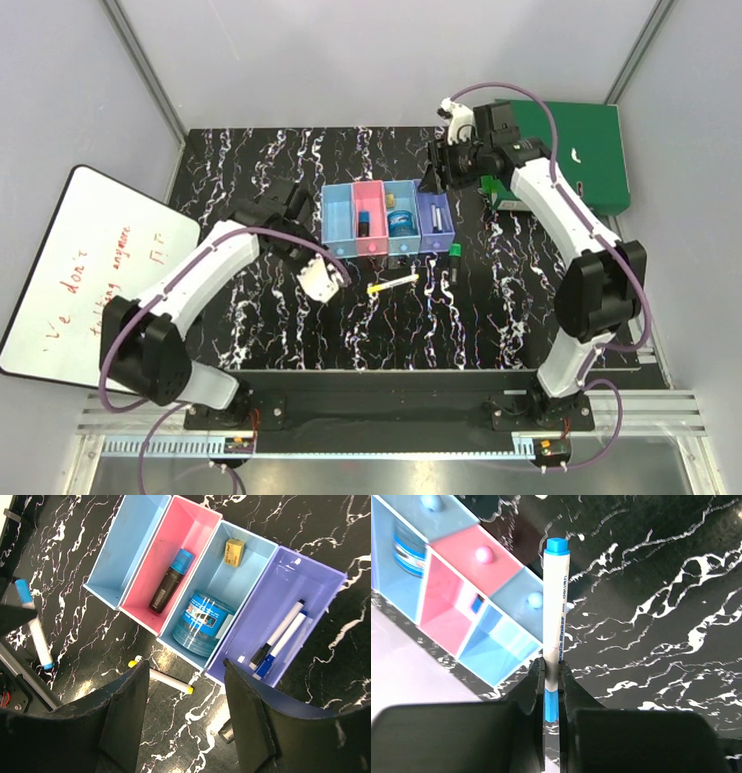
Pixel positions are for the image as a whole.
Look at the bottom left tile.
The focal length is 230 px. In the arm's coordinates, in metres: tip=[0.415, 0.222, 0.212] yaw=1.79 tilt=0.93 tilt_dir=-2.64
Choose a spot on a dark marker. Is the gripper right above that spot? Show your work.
Dark marker: at (171, 582)
Where the gripper would land: (234, 650)
Gap right in the image ≈ -0.093 m
Gap up in the image ≈ 0.104 m
Image right, in the arm's axes = (cos(yaw), sin(yaw)) = (cos(1.79), sin(1.79)) = (-0.217, 0.976)
Image up, in the arm's axes = (-sin(yaw), cos(yaw)) = (-0.976, -0.217)
Move = gap right · image right + gap up · image up = -0.093 · (-0.217, 0.976) + 0.104 · (-0.976, -0.217) = (-0.081, -0.113) m
Target = tip + move = (0.415, 0.222) + (-0.081, -0.113) = (0.334, 0.109) m
Distance to move = √((-0.081)² + (-0.113)²) = 0.139 m
Lined up (within 0.02 m)? 0.139 ≥ 0.02, so no
